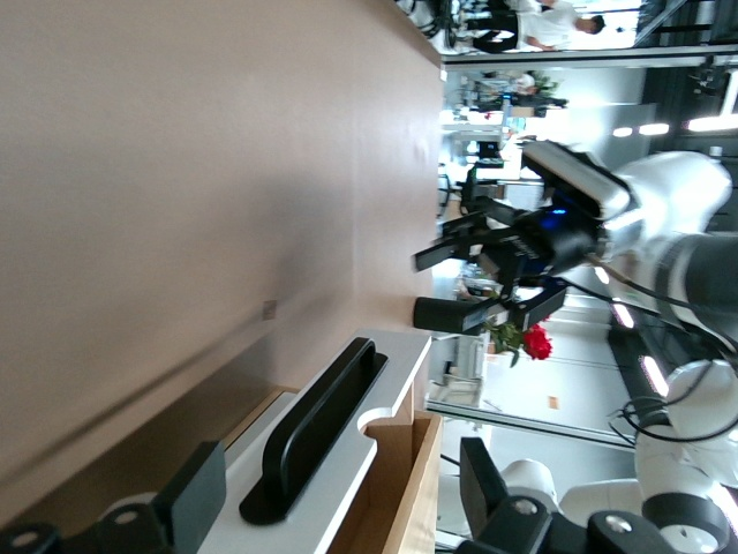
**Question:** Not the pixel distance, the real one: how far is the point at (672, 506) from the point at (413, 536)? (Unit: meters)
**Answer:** 0.483 m

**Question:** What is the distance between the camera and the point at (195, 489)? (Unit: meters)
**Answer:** 0.126 m

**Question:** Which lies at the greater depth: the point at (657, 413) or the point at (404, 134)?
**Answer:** the point at (404, 134)

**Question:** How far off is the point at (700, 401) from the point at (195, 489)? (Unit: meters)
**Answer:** 0.697 m

